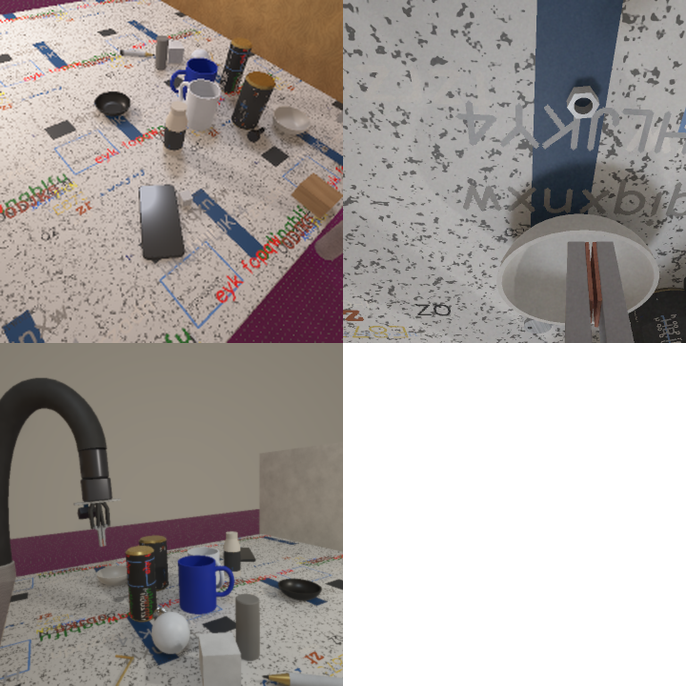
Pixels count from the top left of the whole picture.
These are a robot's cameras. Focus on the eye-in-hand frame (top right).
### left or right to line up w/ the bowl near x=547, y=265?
left

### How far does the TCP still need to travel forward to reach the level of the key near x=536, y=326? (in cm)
8.2 cm

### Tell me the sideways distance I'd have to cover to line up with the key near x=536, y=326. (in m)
left 0.029 m

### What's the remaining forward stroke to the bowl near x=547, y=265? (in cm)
7.9 cm

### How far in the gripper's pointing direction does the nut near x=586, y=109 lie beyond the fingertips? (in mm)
78 mm

